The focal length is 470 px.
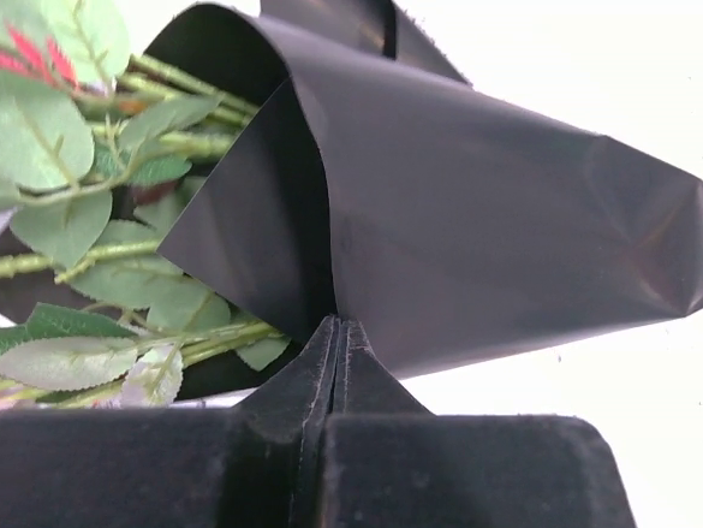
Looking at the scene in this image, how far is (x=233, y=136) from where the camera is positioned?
0.615 feet

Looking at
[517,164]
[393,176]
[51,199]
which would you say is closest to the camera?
[51,199]

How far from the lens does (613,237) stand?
0.215 metres

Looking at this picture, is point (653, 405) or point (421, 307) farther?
point (653, 405)

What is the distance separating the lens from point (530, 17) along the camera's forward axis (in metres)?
0.259

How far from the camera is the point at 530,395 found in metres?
0.262

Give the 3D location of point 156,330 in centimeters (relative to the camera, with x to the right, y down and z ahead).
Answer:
(-7.8, 2.7, 19.0)

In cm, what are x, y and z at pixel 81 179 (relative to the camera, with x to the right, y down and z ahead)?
(-8.9, -2.8, 15.7)

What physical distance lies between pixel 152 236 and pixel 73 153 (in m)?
0.049

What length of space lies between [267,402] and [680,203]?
9.15 inches

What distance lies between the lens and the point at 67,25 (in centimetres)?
16.0

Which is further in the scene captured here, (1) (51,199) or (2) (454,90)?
(2) (454,90)

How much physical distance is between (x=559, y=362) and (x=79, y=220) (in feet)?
0.818

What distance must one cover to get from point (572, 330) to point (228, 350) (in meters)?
0.154

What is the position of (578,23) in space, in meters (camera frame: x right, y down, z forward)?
(0.131, -0.139, 0.268)

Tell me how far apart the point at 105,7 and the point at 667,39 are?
0.311 meters

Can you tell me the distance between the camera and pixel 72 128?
15.6cm

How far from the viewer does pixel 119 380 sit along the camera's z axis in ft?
0.567

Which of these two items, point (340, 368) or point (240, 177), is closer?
point (340, 368)

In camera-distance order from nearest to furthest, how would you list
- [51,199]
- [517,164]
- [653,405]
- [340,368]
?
[340,368], [51,199], [517,164], [653,405]

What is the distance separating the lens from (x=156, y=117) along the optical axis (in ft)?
0.511

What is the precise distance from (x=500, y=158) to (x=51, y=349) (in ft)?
0.594

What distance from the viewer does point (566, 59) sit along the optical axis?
0.874 feet
